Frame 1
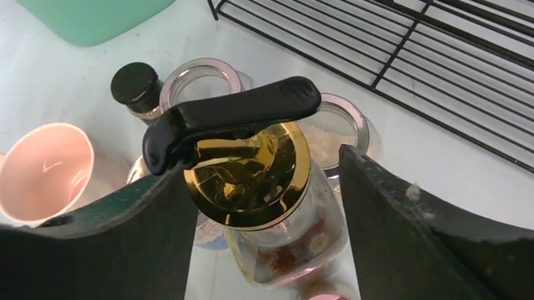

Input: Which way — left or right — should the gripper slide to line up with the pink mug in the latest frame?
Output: left
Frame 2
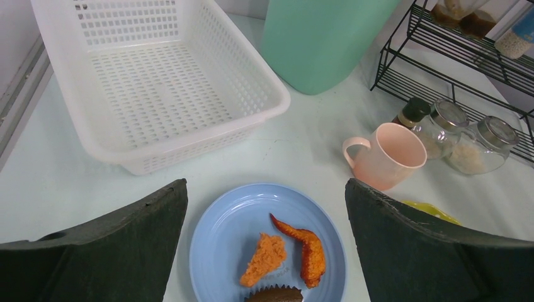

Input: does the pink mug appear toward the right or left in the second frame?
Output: right
